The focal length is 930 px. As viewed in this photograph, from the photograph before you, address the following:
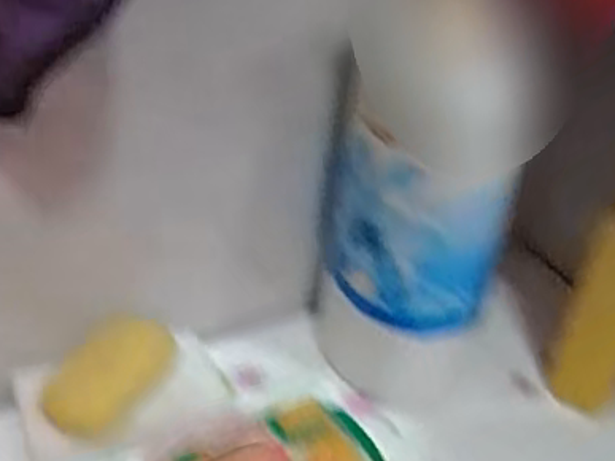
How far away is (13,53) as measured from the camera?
37.1cm

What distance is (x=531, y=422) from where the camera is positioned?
0.512 m

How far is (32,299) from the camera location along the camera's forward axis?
0.521 metres

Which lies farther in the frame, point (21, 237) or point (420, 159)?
point (21, 237)

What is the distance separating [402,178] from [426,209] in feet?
0.065

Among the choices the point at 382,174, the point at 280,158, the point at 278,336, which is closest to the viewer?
the point at 382,174

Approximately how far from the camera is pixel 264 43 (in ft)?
1.492

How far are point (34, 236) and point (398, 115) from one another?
0.668ft

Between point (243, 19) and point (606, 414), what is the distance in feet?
1.007

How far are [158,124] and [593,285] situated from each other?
239 millimetres

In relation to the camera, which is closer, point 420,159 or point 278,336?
point 420,159

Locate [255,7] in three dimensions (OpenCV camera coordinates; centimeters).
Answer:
(-2.5, -10.4, 43.3)

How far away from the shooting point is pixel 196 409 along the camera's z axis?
0.500m

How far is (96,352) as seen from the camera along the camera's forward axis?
47.3cm

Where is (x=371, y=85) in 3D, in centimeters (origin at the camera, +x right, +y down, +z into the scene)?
(3.0, -6.8, 43.5)

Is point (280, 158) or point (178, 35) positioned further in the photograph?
point (280, 158)

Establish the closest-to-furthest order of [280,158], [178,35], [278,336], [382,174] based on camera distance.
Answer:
[178,35], [382,174], [280,158], [278,336]

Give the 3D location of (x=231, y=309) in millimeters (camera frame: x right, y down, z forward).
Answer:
(-47, 49, 575)

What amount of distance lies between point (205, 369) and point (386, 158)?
6.29 inches

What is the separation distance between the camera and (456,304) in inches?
18.91

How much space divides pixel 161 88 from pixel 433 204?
0.466ft

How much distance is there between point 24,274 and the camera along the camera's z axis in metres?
0.507

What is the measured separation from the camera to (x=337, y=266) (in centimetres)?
50.2
